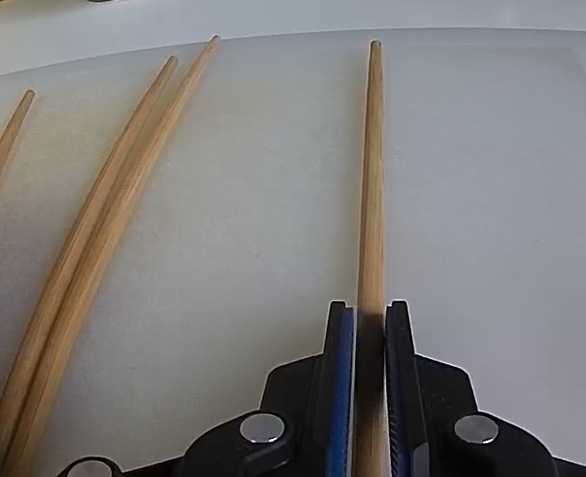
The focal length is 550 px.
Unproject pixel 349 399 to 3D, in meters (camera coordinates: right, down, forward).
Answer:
(0.009, 0.028, 0.091)

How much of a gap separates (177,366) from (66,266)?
0.052 m

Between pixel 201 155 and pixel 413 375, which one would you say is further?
pixel 201 155

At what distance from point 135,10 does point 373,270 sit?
235mm

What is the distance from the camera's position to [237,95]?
0.654 ft

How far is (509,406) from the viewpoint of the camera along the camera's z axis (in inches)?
4.56

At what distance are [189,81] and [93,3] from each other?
0.167 m

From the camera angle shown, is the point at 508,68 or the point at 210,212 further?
the point at 508,68

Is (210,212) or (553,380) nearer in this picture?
(553,380)

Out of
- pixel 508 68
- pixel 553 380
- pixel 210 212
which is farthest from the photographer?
pixel 508 68

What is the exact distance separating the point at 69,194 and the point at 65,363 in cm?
6.5

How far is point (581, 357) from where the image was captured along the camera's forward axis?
4.69 inches

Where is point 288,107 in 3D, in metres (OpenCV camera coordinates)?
(-0.002, -0.046, 0.191)

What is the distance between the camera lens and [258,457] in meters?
0.075

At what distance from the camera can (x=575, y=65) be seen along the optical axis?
0.185 metres

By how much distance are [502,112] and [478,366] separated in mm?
94

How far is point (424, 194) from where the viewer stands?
15.8cm

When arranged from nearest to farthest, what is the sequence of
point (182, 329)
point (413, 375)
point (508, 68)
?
point (413, 375)
point (182, 329)
point (508, 68)

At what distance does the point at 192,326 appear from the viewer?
0.468 feet

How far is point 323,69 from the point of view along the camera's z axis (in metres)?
0.202

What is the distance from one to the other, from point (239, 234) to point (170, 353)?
1.60 inches

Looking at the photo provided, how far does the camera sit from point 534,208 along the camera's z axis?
5.85 inches

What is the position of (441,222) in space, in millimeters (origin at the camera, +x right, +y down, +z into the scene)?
(42, -4, 151)
